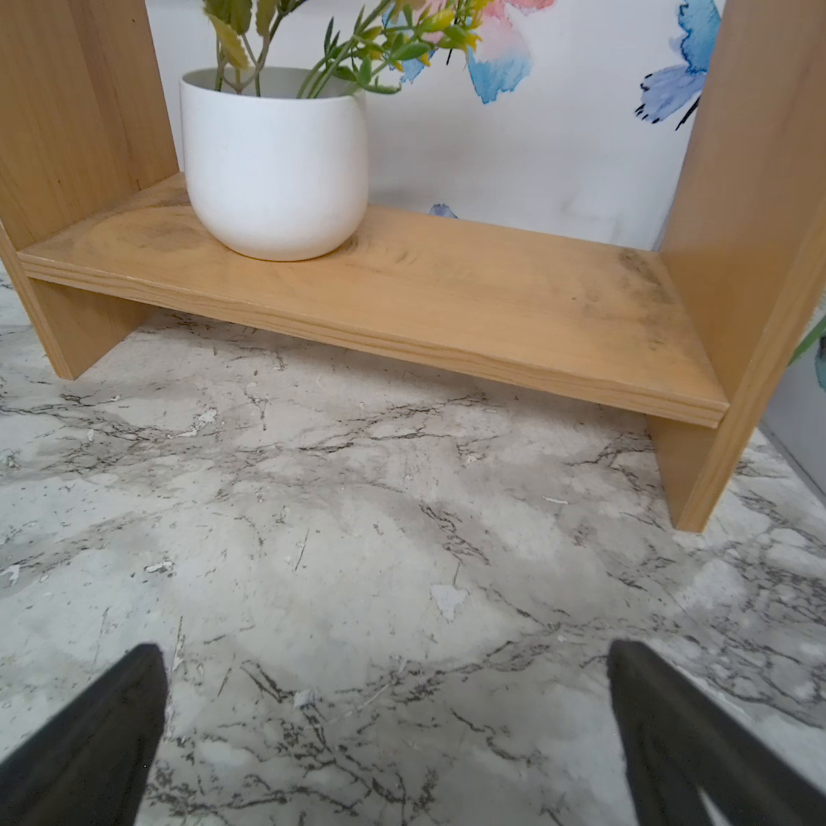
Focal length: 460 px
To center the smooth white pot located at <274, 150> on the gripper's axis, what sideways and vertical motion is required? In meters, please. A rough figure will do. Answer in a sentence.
The alignment correction needed for the smooth white pot located at <274, 150> in the tool frame is 0.05m to the left and 0.09m up.

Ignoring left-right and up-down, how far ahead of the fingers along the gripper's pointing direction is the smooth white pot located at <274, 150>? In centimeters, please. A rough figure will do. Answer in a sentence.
Ignoring sideways offset, the smooth white pot located at <274, 150> is ahead of the fingertips along the gripper's axis by 18cm.

